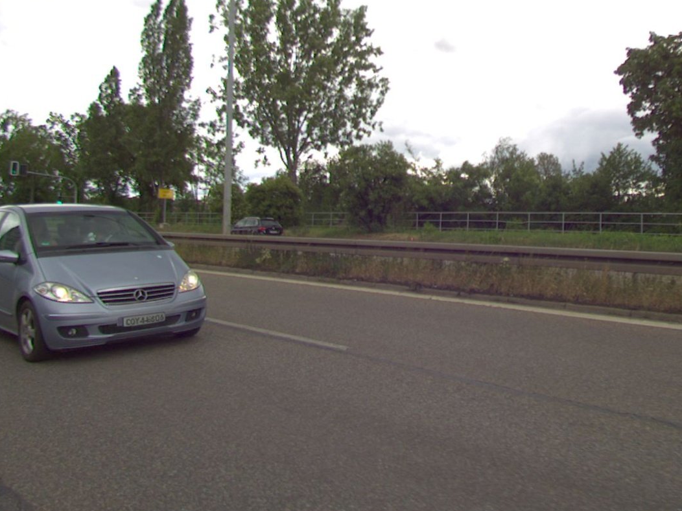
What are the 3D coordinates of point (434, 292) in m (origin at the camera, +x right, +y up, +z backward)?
(1.58, -0.61, -10.82)

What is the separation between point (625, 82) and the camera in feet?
100

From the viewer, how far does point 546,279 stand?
9806 mm

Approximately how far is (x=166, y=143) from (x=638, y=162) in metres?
39.8

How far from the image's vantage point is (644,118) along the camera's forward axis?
104ft

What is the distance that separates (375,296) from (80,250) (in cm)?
438

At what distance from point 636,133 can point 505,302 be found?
26785 millimetres

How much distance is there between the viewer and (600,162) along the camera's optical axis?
130 ft

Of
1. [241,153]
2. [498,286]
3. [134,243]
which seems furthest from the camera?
[241,153]

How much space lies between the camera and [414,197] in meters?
43.5

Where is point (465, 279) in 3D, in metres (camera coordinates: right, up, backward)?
(2.12, -0.40, -10.82)

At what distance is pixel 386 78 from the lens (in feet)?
169

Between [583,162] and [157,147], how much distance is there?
120ft

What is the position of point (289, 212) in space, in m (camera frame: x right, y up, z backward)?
(-3.48, 2.98, -45.75)

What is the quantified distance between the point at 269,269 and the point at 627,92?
83.0ft

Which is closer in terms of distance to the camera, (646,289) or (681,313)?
(681,313)

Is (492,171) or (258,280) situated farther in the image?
(492,171)

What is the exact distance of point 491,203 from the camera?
139ft

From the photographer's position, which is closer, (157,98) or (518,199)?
(518,199)

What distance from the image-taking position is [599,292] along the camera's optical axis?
8977mm

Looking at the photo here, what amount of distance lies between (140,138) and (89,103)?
11807mm

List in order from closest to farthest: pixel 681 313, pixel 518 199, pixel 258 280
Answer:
pixel 681 313 < pixel 258 280 < pixel 518 199

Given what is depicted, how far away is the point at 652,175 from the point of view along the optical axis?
34.5 meters
